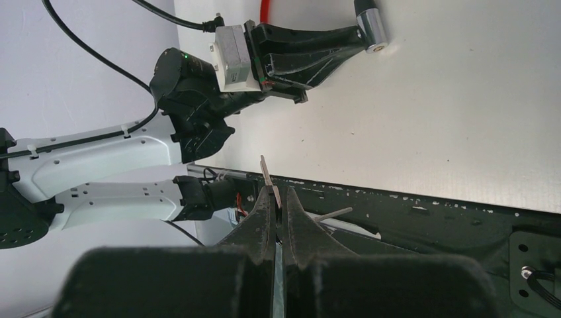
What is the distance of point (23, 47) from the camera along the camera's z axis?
25.79 inches

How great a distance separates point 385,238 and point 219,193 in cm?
36.6

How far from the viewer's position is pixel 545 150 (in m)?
0.22

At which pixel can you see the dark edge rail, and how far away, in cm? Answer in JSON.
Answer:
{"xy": [431, 226], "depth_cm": 30.1}

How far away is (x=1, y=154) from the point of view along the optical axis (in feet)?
1.01

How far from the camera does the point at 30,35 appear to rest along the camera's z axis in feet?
2.17

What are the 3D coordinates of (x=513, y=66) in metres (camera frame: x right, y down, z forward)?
(0.187, -0.075, 0.229)

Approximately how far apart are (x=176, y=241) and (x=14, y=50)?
624 millimetres

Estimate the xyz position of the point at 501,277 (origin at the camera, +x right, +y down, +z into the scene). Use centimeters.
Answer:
(19.3, 10.5, 24.9)

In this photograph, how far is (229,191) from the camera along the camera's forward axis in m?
0.62

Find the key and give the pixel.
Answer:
(266,173)

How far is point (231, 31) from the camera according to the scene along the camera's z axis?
26.2cm

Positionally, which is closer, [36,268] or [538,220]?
[538,220]

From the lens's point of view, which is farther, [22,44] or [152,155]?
[22,44]

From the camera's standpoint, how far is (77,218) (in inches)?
15.83

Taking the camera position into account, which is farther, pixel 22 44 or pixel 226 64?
pixel 22 44

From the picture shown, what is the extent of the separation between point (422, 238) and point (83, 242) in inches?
31.85

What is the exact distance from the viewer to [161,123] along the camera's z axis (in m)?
0.37

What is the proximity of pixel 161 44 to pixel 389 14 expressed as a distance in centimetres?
73.3
